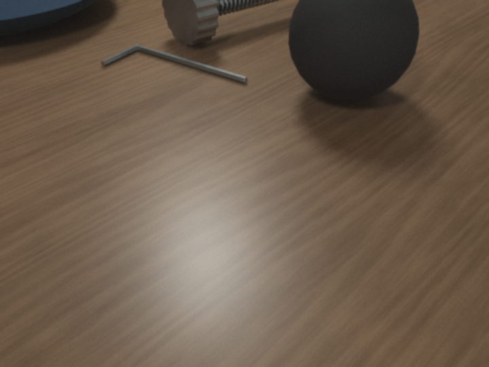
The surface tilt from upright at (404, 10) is 39 degrees.
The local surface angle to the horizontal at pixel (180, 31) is 90 degrees.
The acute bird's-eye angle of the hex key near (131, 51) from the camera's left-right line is 34 degrees.
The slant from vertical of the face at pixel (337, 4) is 40 degrees.
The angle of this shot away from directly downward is 53 degrees.
